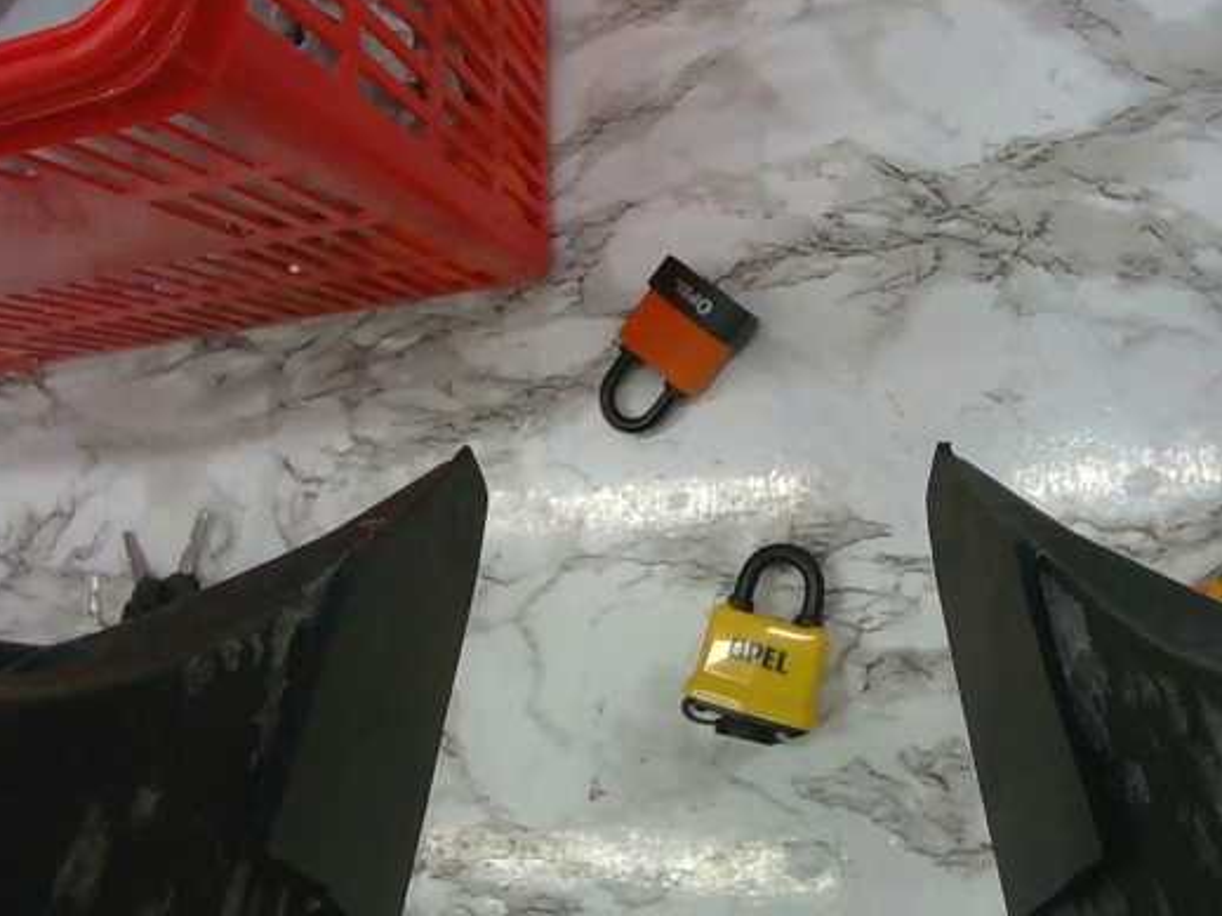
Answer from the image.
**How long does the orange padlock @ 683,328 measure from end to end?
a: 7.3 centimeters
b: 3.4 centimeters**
a: 7.3 centimeters

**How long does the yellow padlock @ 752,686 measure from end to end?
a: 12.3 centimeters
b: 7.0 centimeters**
b: 7.0 centimeters

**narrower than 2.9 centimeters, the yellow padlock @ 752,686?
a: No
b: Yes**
a: No

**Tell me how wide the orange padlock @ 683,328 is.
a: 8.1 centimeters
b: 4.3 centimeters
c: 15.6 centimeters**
b: 4.3 centimeters

